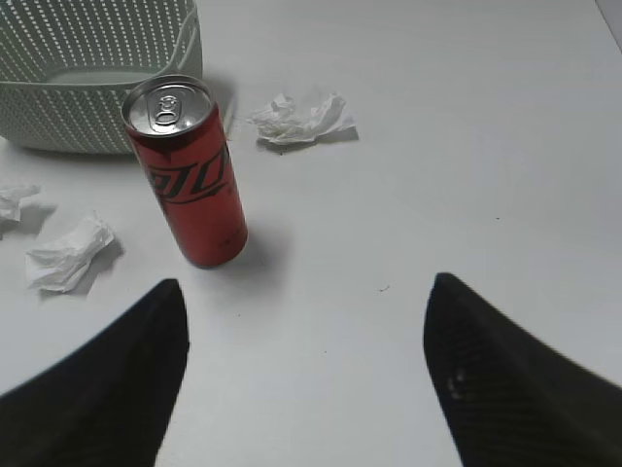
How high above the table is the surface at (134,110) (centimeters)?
about 14.4 centimetres
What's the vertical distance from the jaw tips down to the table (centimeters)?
about 21.8 centimetres
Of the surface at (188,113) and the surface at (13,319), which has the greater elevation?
the surface at (188,113)
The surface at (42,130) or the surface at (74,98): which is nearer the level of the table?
the surface at (42,130)
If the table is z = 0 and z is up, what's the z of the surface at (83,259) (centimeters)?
about 1.6 centimetres
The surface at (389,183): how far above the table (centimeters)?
about 0.0 centimetres
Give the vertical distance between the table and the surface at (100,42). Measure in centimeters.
about 3.5 centimetres
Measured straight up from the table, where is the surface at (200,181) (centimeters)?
about 10.2 centimetres
